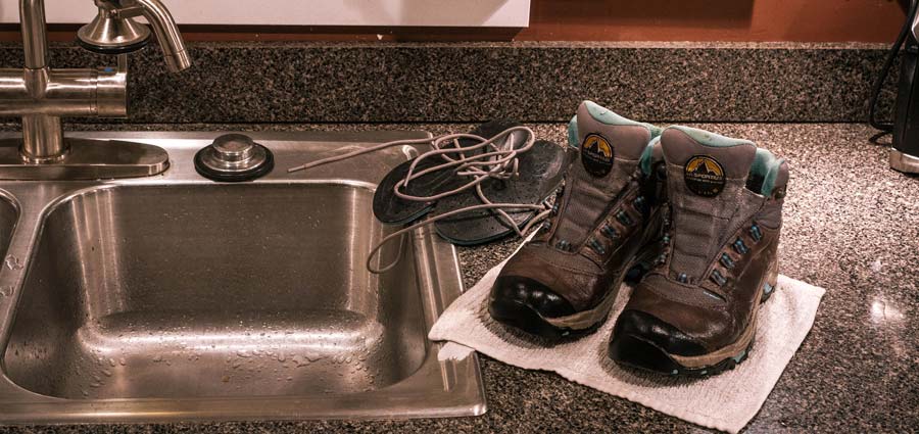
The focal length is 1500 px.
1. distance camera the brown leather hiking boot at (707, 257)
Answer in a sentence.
The brown leather hiking boot at (707, 257) sits 4.7 feet from the camera.
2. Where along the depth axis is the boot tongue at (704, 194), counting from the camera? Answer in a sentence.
In camera coordinates, the boot tongue at (704, 194) has a depth of 4.6 feet.
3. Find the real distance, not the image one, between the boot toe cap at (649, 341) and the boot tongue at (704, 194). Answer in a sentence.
The actual distance between the boot toe cap at (649, 341) and the boot tongue at (704, 194) is close to 0.5 feet.
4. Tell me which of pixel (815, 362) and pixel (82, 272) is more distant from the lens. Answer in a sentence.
Comparing how far pixel (815, 362) and pixel (82, 272) are from the camera, the farther is pixel (82, 272).
